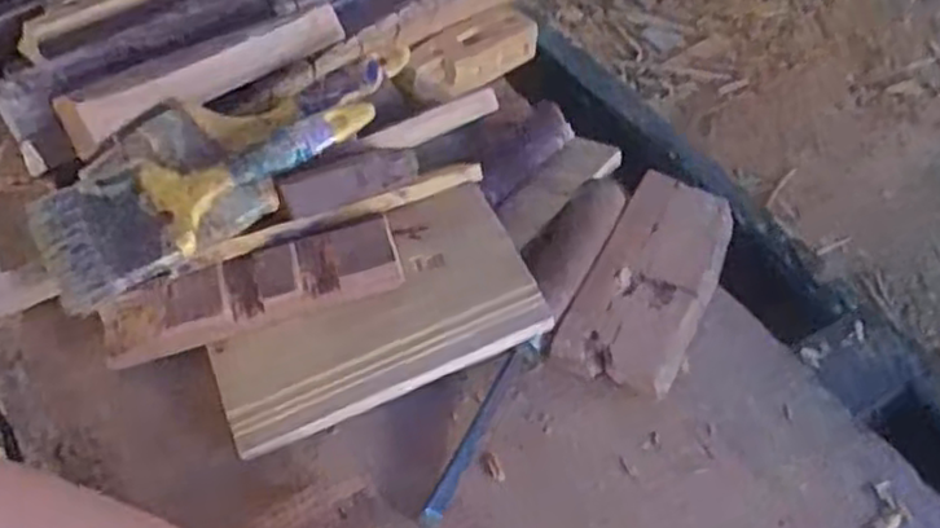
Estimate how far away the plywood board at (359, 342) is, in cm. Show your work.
Edges: (217, 386), (519, 252)
Real span across the view ~ 19.1 cm
Span in the image = sqrt((519 - 217)**2 + (386 - 252)**2) = 330 px
Focal length ~ 880 px
Depth = focal length * real span / span in the image = 880 * 19.1 / 330 = 50.9 cm
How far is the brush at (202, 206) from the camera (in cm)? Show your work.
Edges: (59, 294), (374, 107)
Real span across the view ~ 21.0 cm
Span in the image = sqrt((374 - 59)**2 + (294 - 107)**2) = 366 px
Depth = focal length * real span / span in the image = 880 * 21.0 / 366 = 50.5 cm
